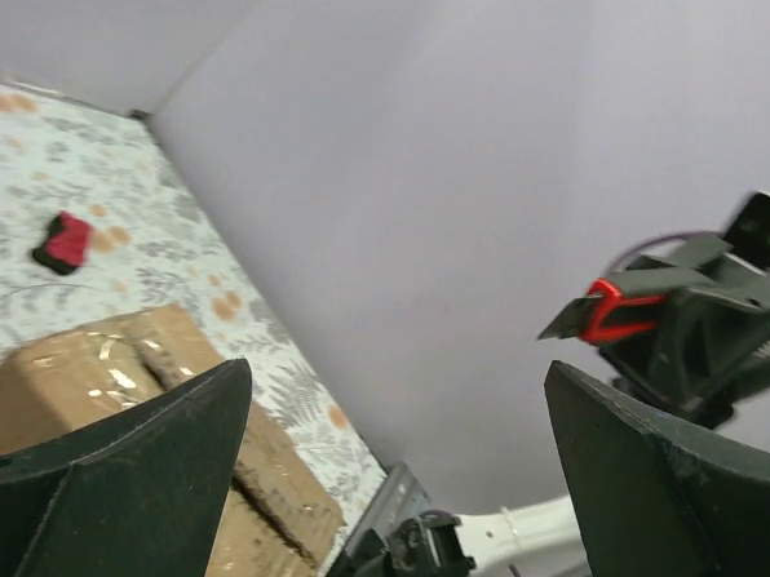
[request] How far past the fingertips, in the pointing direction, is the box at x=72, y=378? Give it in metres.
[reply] Roughly 0.031 m ahead of the tips.
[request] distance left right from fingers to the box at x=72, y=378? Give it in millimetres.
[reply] Should be 138 mm left.
